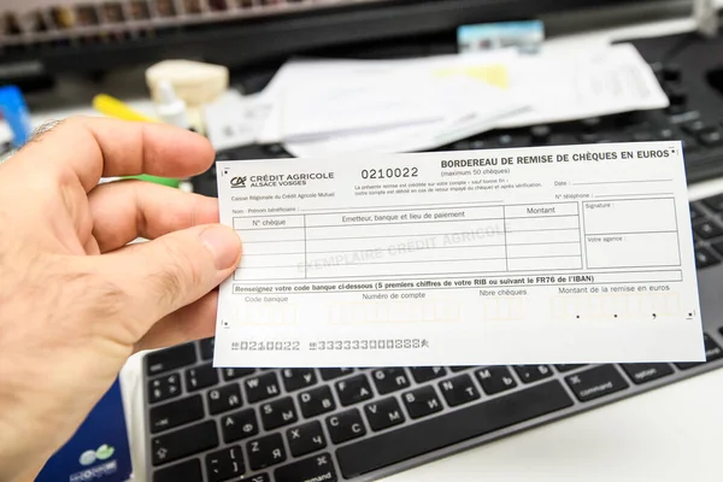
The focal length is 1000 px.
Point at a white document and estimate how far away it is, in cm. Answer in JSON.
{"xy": [460, 258], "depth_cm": 39.9}
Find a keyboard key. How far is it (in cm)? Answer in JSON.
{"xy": [183, 442], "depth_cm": 41.6}
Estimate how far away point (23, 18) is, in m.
0.59
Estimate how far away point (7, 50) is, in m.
0.59
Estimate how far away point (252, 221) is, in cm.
40.7
